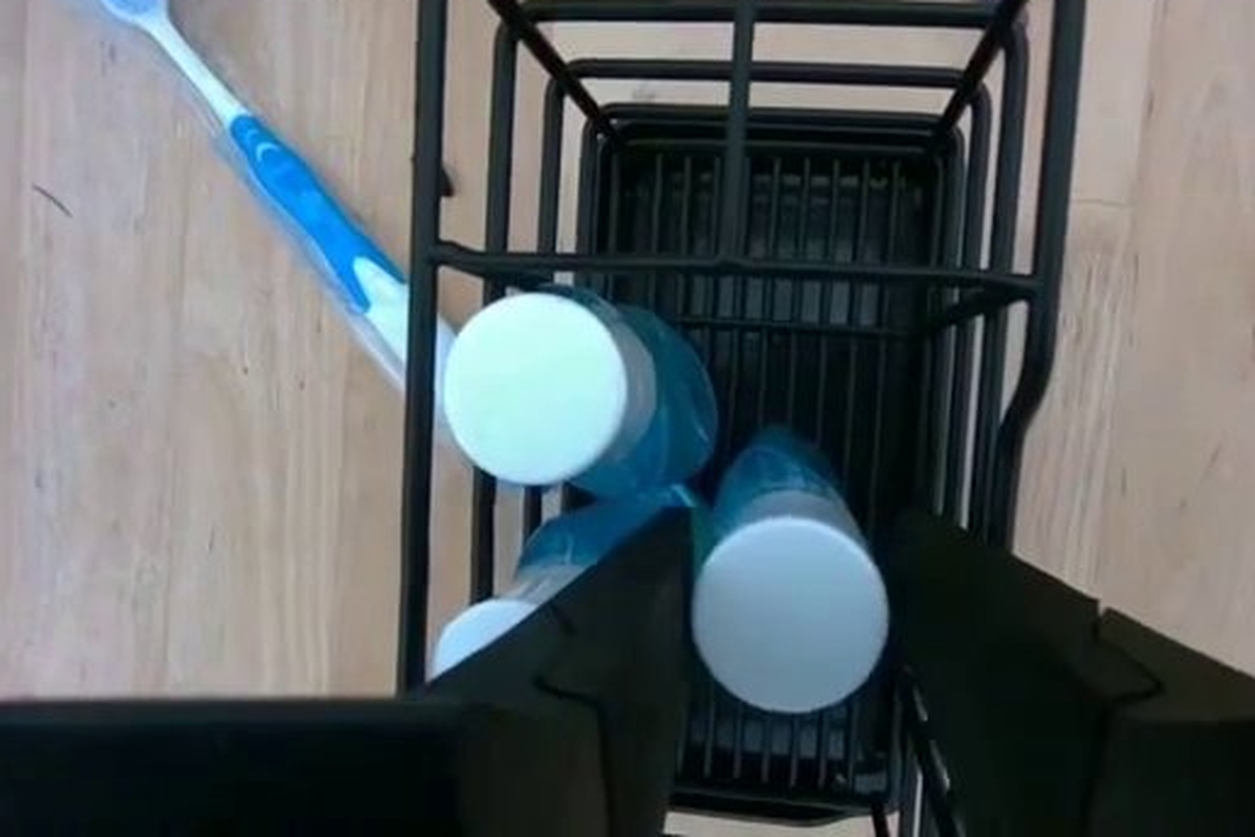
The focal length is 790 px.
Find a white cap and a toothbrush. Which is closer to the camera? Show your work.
White cap: at (792, 619), depth ≈ 8.8 cm
Toothbrush: at (365, 280), depth ≈ 18.6 cm
Comparison: 8.8 < 18.6
Closer to the camera: white cap
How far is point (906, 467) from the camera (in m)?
0.177
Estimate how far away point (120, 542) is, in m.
0.207
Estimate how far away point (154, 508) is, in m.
0.206
